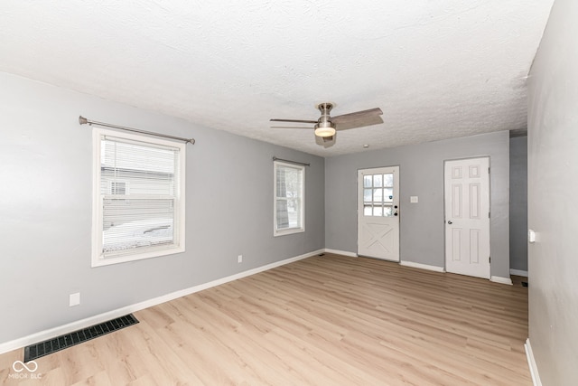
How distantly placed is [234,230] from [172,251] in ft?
3.51

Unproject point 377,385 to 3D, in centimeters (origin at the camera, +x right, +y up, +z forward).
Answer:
(65, -142, 181)

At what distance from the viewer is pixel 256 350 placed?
2232 mm

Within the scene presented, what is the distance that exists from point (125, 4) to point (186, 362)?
259 centimetres

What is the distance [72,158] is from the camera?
101 inches

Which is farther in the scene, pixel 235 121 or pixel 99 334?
pixel 235 121

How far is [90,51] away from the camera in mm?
1868

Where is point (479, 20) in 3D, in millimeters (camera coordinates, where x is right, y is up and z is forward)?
(1184, 1074, 1529)

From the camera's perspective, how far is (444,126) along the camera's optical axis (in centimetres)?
372

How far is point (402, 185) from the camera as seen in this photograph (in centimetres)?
507

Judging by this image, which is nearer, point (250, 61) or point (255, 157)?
point (250, 61)

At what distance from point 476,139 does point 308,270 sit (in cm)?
377

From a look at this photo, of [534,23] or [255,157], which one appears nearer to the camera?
[534,23]

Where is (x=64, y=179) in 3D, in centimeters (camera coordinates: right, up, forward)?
(-229, 14, 250)

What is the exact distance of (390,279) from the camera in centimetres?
416

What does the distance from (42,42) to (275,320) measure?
10.4ft

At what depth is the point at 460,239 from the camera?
14.5 feet

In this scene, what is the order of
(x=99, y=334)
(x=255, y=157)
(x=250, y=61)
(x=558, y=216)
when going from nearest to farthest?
(x=558, y=216) → (x=250, y=61) → (x=99, y=334) → (x=255, y=157)

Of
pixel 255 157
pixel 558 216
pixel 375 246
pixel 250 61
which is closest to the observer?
pixel 558 216

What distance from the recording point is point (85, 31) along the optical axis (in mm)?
1639

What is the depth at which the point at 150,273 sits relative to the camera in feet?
10.3

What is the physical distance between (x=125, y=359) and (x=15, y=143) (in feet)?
7.18

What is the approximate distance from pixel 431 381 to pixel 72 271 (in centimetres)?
343
